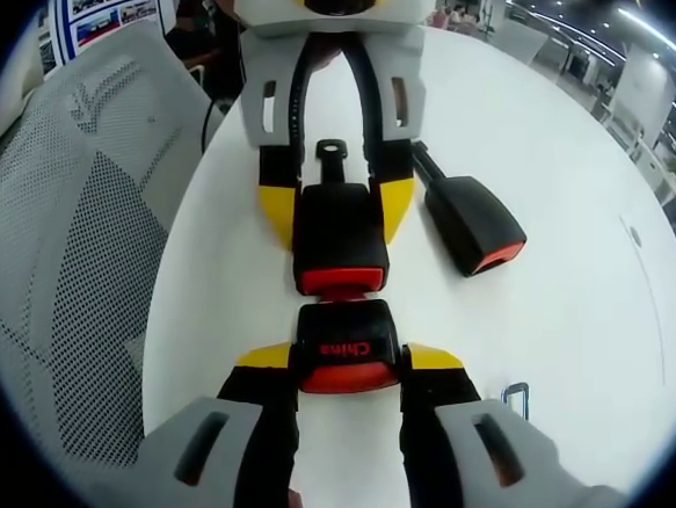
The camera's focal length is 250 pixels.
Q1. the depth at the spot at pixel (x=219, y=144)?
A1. approx. 0.238 m

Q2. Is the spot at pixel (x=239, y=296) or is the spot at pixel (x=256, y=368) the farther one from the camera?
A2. the spot at pixel (x=239, y=296)

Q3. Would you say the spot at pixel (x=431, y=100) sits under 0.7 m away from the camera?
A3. yes

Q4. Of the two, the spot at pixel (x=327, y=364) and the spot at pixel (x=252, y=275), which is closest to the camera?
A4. the spot at pixel (x=327, y=364)

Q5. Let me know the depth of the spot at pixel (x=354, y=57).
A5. approx. 0.097 m

